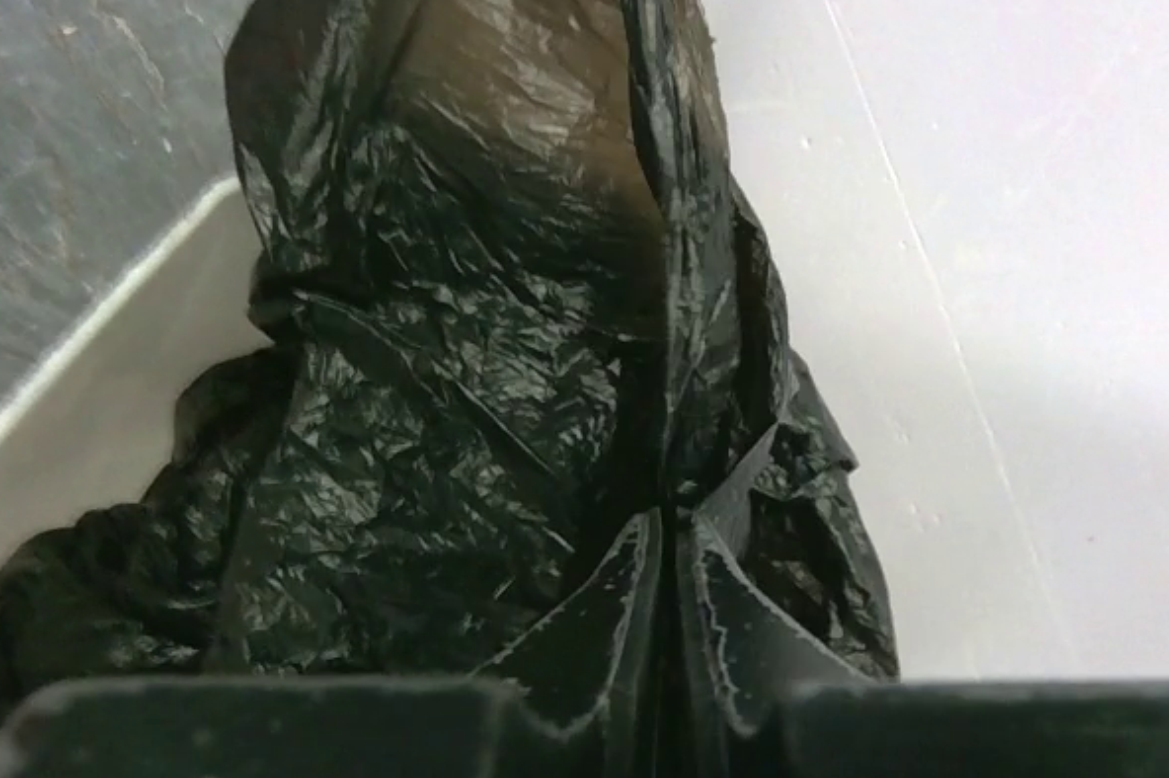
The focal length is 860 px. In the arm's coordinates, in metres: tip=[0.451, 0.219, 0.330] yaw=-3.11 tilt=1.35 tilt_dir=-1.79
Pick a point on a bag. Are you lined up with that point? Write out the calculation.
Bag: at (439, 453)
Where the gripper would land if lowered vertically: (561, 551)
Offset right in the image: about -0.022 m
Offset up in the image: about 0.017 m
Image right, in the arm's axes = (cos(yaw), sin(yaw)) = (cos(-3.11), sin(-3.11)) = (-1.000, -0.032)
Image up, in the arm's axes = (-sin(yaw), cos(yaw)) = (0.032, -1.000)
Move = offset right * image right + offset up * image up = -0.022 * (-1.000, -0.032) + 0.017 * (0.032, -1.000) = (0.023, -0.016) m
New position = tip + move = (0.451, 0.219) + (0.023, -0.016) = (0.474, 0.203) m
Distance to move = sqrt(0.023^2 + (-0.016)^2) = 0.028 m
Lined up (within 0.02 m)? 0.028 >= 0.02, so no
